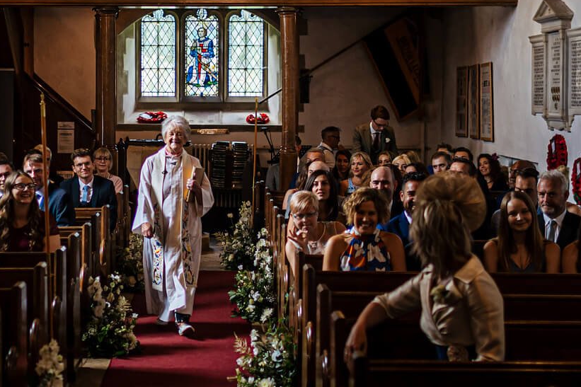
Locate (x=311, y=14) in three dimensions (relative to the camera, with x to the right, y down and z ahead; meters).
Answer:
(0.32, -2.81, 18.75)

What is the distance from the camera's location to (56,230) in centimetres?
839

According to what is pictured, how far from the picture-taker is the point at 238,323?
10111 millimetres

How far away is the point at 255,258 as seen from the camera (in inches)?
421

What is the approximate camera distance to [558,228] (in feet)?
25.0

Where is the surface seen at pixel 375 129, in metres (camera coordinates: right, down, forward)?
(1.02, -0.77, 14.60)

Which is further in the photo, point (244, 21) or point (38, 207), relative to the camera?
point (244, 21)

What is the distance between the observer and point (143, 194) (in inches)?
384

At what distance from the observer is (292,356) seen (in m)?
7.36

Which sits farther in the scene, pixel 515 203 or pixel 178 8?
pixel 178 8

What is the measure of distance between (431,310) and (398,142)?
573 inches

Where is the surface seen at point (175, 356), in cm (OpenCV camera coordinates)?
(-85, 120, 870)

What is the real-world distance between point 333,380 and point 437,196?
1.08 meters

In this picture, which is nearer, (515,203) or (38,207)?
(515,203)

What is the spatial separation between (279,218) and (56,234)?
227 centimetres

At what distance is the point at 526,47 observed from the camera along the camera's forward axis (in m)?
12.8

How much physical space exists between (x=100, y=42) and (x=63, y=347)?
6398mm

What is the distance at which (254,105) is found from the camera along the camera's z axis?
1944 centimetres

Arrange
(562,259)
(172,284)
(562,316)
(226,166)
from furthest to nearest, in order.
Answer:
(226,166) → (172,284) → (562,259) → (562,316)

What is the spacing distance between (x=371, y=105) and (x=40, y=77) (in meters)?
5.31

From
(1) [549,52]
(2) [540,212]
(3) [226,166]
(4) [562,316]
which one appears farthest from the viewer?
(3) [226,166]

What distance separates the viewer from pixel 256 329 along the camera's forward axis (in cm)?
941

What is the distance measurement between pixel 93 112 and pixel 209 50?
2285 millimetres
